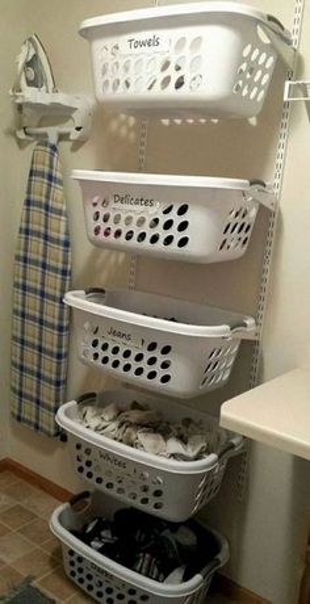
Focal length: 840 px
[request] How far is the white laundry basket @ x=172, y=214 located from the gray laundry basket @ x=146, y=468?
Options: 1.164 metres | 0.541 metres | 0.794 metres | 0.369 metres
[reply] 0.794 metres
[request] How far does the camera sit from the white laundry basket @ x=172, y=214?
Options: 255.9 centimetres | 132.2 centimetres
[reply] 255.9 centimetres
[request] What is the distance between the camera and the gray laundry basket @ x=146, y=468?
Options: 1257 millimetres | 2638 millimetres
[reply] 2638 millimetres
